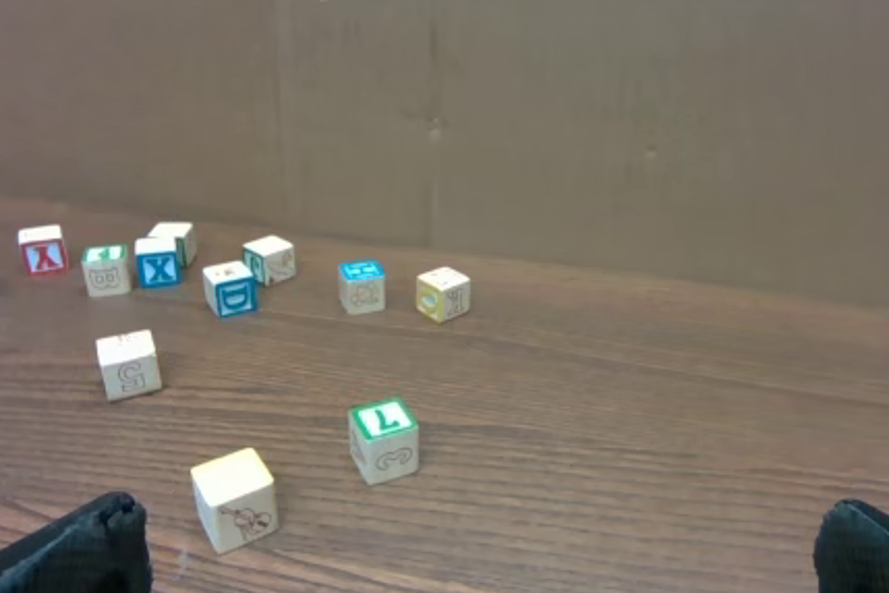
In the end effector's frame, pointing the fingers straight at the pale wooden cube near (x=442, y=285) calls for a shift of 2 inches to the left and 6 inches down.
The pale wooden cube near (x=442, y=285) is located 16 inches from the end effector's fingertips.
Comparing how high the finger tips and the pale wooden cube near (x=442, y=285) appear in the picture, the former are lower.
